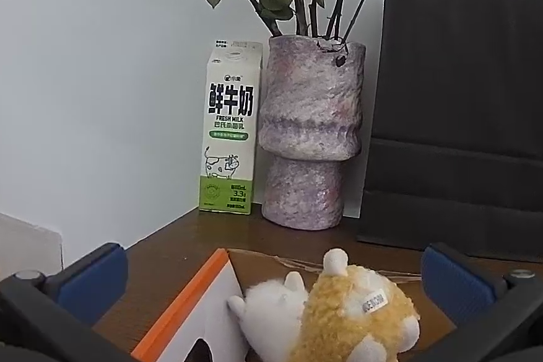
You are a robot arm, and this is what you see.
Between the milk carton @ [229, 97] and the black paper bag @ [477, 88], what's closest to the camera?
black paper bag
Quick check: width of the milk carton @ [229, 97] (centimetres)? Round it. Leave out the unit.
7
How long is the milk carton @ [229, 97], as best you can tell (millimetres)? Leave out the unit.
234
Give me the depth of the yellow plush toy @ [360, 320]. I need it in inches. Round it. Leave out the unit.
8
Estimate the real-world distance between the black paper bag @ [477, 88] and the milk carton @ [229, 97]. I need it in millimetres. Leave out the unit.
316
